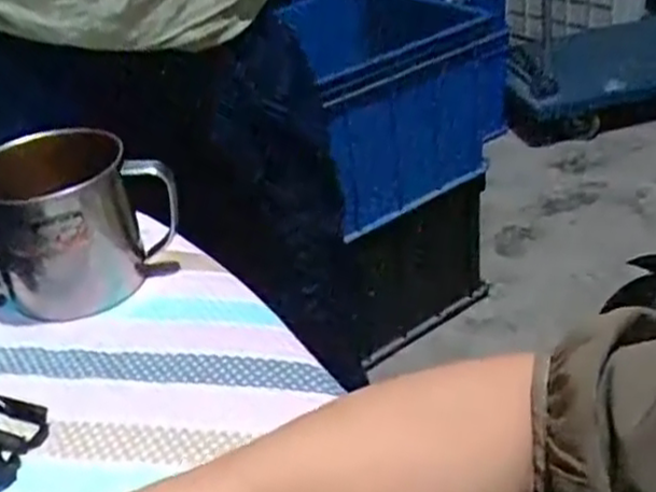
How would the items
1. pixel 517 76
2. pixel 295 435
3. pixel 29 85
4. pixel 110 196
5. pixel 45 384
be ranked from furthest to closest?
1. pixel 517 76
2. pixel 29 85
3. pixel 110 196
4. pixel 45 384
5. pixel 295 435

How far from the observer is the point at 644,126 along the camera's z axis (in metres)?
2.29

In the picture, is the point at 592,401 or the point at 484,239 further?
the point at 484,239

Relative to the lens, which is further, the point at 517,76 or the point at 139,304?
the point at 517,76

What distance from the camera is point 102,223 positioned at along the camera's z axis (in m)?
0.48

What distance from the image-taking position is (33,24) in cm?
63.1

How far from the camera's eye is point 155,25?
65.9 centimetres

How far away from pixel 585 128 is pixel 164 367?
216.3 centimetres

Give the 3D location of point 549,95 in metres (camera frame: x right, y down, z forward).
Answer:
(0.688, -0.468, 2.406)

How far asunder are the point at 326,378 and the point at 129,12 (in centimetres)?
38.7

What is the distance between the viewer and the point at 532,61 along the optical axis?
252.5 cm

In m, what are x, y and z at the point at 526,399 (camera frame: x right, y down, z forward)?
(0.082, 0.064, 0.322)

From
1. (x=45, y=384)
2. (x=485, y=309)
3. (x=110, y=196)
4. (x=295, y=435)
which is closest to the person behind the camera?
(x=295, y=435)

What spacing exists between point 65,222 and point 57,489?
0.503 ft

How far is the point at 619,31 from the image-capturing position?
220.2 centimetres

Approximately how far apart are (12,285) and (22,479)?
0.15 m

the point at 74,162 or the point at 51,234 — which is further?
the point at 74,162

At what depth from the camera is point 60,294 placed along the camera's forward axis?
47.3 centimetres

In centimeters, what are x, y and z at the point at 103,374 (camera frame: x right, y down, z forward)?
(-12.6, 7.2, 43.1)

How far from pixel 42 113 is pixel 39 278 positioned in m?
0.25

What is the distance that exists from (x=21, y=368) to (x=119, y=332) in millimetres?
61

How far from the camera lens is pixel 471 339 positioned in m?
1.70

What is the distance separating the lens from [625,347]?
1.059 feet
